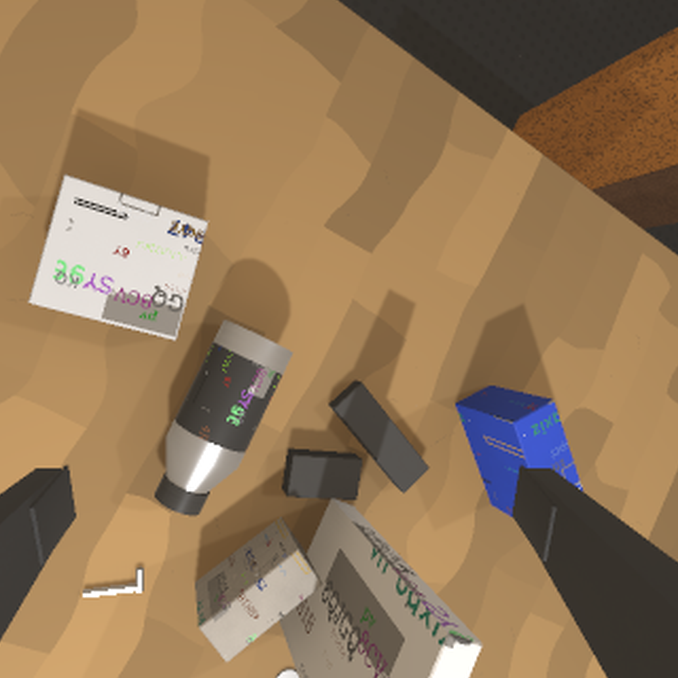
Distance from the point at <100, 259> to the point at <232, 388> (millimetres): 98
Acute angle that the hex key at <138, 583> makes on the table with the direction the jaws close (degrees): 1
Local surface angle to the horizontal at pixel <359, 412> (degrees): 1
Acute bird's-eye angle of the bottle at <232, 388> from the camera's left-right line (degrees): 63
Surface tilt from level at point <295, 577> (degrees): 0
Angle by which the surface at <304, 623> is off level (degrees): 90
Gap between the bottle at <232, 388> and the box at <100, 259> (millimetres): 21
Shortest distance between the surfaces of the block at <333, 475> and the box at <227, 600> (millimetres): 20
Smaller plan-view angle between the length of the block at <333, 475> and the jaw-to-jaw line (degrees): 8
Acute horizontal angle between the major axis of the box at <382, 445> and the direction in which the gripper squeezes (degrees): 50
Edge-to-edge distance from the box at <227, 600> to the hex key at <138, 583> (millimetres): 32
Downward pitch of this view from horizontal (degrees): 70
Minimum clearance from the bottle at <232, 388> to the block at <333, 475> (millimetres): 33
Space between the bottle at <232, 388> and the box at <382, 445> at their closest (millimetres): 47
